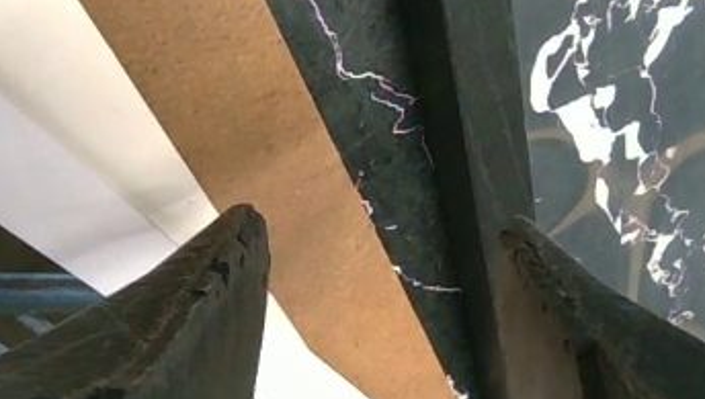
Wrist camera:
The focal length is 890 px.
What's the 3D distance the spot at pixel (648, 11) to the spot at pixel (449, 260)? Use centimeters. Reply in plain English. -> Close to 7.8 centimetres.
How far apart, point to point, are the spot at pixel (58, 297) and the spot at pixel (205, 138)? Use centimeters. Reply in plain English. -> Around 3.7 centimetres, point to point.
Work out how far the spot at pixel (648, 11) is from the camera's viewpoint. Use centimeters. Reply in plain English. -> 21.0 centimetres.
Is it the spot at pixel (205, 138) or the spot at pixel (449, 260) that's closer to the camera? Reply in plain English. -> Pretty sure it's the spot at pixel (205, 138).
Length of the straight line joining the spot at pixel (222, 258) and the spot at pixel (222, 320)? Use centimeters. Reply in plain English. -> It comes to 1.1 centimetres.
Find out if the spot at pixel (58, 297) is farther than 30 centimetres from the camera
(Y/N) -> N
